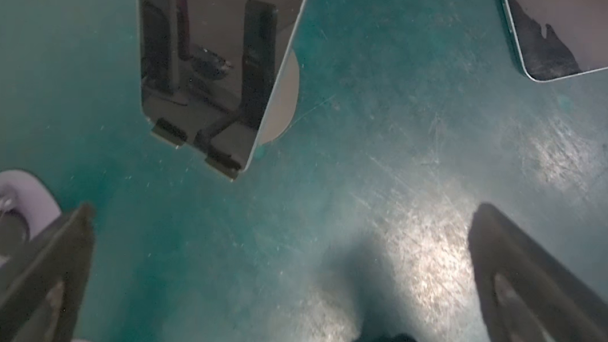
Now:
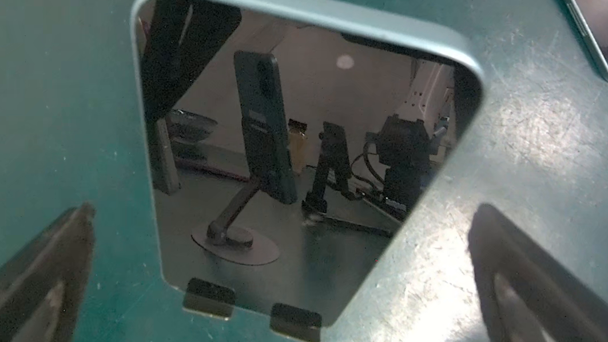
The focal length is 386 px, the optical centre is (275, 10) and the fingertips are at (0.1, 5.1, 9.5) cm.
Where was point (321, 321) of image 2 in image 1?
[239, 166]
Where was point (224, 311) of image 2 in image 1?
[177, 142]
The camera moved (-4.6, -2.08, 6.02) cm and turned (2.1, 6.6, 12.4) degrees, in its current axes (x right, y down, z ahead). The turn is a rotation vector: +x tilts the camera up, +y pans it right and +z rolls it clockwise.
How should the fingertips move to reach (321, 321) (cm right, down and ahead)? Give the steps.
In image 1: (239, 166)
Lens distortion: small
With the camera's turn undone = (239, 166) rotated by (-2.1, -6.6, -12.4) degrees = (230, 194)
Disparity in y = 194 - 321 = -127 px
Pixels from centre = 194 - 10 = 184 px
Depth = (focal length · move down - pixels from centre · move ahead) / disparity = (386 · (-2.08) - 184 · 6.02) / (-127) = (-802.88 - 1107.68) / (-127) = -1910.56 / (-127) = 15.0 cm
Right of the camera ≈ 1.8 cm
Down from the camera ≈ 11.3 cm
Offset = (right, down, depth) - fingertips = (1.8, 11.3, 15.0) - (0.1, 5.1, 9.5) = (1.7, 6.2, 5.5) cm
Would the fingertips close on that exact spot? no
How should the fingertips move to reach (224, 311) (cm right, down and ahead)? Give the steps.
In image 1: (177, 142)
Lens distortion: small
With the camera's turn undone = (177, 142) rotated by (-2.1, -6.6, -12.4) degrees = (161, 186)
Disparity in y = 186 - 311 = -125 px
Pixels from centre = 186 - 10 = 176 px
Depth = (focal length · move down - pixels from centre · move ahead) / disparity = (386 · (-2.08) - 176 · 6.02) / (-125) = (-802.88 - 1059.52) / (-125) = -1862.4 / (-125) = 14.9 cm
Right of the camera ≈ -2.0 cm
Down from the camera ≈ 10.9 cm
Offset = (right, down, depth) - fingertips = (-2.0, 10.9, 14.9) - (0.1, 5.1, 9.5) = (-2.1, 5.8, 5.4) cm
Would the fingertips close on that exact spot? no
